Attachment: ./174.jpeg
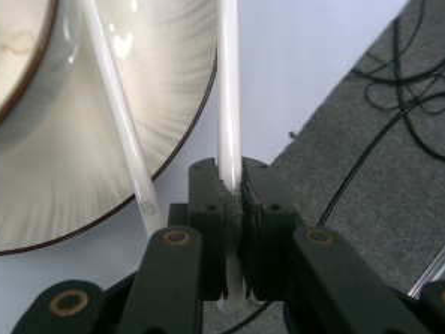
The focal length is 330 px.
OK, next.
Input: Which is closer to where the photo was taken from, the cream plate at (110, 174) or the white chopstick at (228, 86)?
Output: white chopstick
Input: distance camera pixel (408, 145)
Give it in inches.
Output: 36.4
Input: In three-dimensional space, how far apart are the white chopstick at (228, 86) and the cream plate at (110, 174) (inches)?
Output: 2.6
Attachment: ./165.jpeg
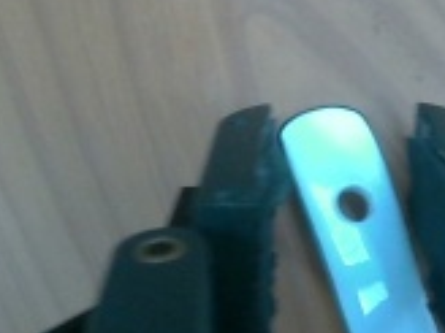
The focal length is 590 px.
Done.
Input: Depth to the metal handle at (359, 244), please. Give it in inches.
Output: 3.6
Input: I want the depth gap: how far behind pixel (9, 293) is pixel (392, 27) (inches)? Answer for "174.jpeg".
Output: 30.8
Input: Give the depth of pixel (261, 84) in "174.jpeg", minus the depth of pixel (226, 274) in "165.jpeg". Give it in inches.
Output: 3.5
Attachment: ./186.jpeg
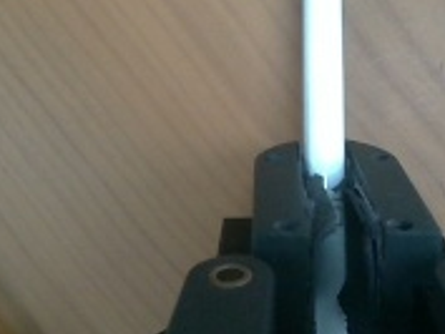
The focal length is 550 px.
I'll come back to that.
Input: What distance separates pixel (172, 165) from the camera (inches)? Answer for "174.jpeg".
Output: 6.1
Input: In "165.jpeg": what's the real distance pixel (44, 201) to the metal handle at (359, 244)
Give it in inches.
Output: 2.6
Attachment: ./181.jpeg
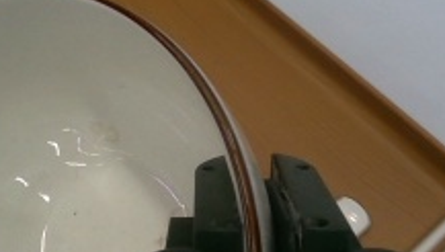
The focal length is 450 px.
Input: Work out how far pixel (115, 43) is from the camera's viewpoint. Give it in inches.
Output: 4.7
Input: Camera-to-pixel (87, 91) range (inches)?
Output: 6.0
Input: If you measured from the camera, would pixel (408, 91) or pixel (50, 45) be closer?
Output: pixel (50, 45)
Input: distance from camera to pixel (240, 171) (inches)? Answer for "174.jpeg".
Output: 3.9
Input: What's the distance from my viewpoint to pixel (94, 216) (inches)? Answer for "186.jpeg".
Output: 4.6
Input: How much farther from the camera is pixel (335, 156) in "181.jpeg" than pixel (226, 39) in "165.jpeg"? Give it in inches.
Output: 3.4
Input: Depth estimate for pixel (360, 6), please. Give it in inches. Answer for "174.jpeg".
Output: 6.7
